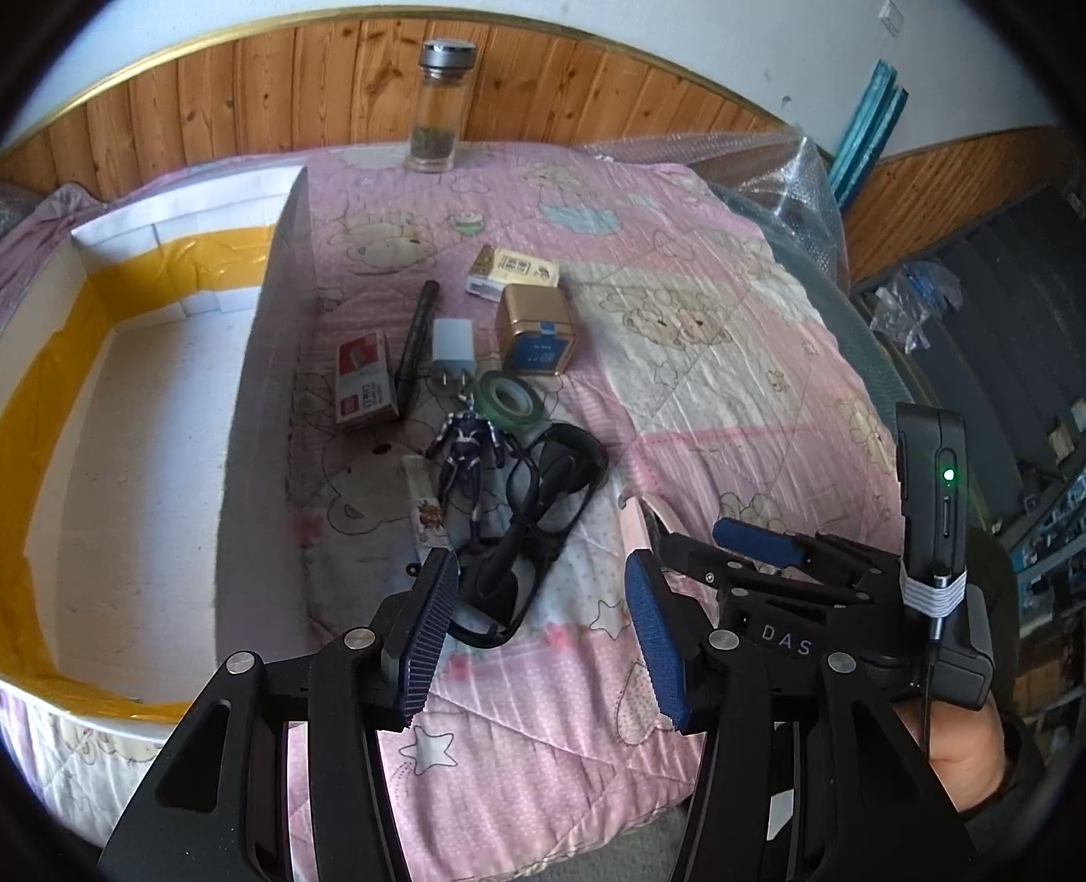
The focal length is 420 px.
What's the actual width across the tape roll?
The tape roll is approximately 1.9 inches in width.

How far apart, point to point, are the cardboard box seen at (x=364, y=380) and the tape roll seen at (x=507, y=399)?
From the cardboard box seen at (x=364, y=380) to the tape roll seen at (x=507, y=399) it is 3.7 inches.

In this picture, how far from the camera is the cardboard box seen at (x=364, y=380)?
The cardboard box seen at (x=364, y=380) appears at a camera distance of 9.7 inches.

